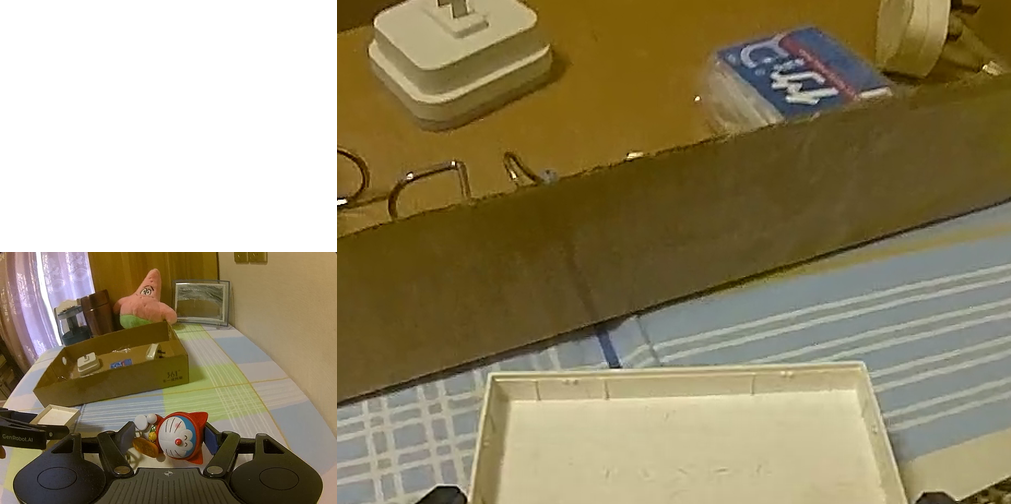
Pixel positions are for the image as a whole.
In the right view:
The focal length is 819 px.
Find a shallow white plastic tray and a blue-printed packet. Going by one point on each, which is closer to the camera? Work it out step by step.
Shallow white plastic tray: at (687, 485), depth ≈ 15.7 cm
Blue-printed packet: at (804, 78), depth ≈ 27.9 cm
Compare the depths: 15.7 < 27.9
Closer: shallow white plastic tray
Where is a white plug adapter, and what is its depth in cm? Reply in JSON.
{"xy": [459, 54], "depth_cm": 29.0}
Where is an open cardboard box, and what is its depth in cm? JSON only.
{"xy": [671, 255], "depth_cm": 23.5}
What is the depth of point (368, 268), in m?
0.19
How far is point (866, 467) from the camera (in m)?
0.16
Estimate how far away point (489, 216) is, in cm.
19.4
